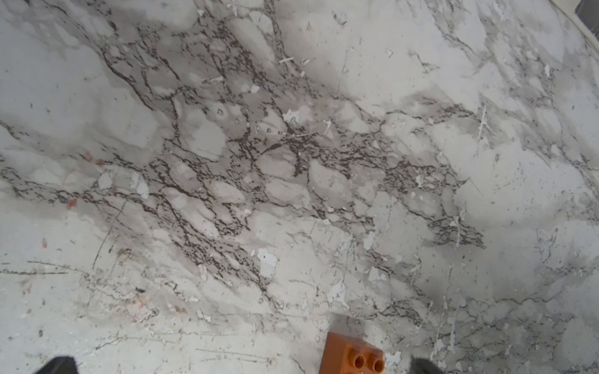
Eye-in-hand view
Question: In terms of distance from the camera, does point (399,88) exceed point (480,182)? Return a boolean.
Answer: false

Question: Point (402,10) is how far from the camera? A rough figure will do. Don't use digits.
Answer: eleven inches

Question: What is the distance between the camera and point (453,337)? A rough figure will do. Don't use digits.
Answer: twelve inches

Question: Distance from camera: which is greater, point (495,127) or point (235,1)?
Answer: point (495,127)

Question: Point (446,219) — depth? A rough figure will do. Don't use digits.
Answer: twelve inches

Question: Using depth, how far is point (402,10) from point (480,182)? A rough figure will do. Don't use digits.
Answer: six inches

